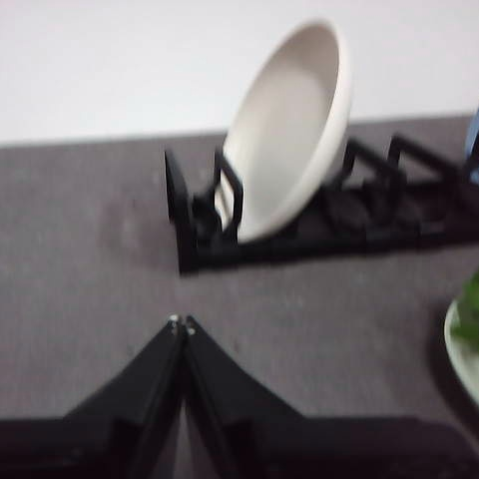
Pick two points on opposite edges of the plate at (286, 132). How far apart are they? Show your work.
Real size ≈ 17.1 cm
Edges: (237, 230), (337, 31)
Size in the image = sqrt((337 - 237)^2 + (230 - 31)^2) = 223 px
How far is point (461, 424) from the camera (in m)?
0.251
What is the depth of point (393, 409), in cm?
26.2
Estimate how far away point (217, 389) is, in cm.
8.9
